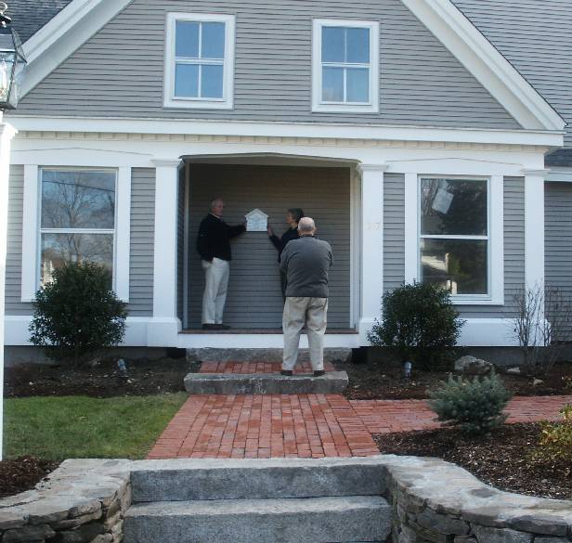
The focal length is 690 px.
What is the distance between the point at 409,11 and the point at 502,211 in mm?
3264

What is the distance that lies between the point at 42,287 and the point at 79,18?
3.76 metres

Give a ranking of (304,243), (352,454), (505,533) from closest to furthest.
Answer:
(505,533)
(352,454)
(304,243)

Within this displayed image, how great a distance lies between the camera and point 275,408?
7.03 meters

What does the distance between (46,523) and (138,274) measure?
6135 millimetres

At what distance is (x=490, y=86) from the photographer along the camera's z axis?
1027cm

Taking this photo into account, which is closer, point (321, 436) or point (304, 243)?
point (321, 436)

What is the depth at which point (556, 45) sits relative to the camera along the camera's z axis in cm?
1296

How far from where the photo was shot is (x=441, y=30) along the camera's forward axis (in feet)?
33.6

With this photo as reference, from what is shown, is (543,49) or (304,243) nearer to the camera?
(304,243)

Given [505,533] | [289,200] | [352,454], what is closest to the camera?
[505,533]

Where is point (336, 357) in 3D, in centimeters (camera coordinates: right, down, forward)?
(71, 121, 973)

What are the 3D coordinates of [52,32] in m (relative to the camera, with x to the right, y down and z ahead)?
(-3.19, -3.26, 9.48)

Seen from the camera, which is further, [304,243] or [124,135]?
[124,135]

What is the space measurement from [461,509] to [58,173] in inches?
306

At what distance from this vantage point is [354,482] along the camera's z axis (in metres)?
4.94

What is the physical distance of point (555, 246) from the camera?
11.7 metres

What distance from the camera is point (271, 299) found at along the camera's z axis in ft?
38.2

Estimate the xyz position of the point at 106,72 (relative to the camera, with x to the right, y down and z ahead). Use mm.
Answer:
(-2564, -2836, 9914)

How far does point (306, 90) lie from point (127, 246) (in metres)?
3.44

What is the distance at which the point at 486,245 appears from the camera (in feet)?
33.9

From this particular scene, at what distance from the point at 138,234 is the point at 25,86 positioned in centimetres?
259

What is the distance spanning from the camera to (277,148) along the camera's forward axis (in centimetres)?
1004
